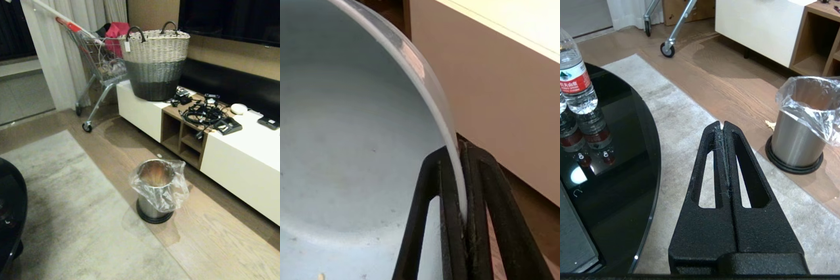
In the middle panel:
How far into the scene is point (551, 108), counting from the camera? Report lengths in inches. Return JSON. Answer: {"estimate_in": 29.1}
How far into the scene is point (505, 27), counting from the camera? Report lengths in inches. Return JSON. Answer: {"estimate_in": 30.1}
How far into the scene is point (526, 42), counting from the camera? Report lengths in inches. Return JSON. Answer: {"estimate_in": 28.7}
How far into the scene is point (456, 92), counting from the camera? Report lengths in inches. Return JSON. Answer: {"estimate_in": 37.2}
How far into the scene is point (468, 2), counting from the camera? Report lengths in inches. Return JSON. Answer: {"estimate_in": 32.9}
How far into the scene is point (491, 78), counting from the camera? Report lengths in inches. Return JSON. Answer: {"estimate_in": 32.8}
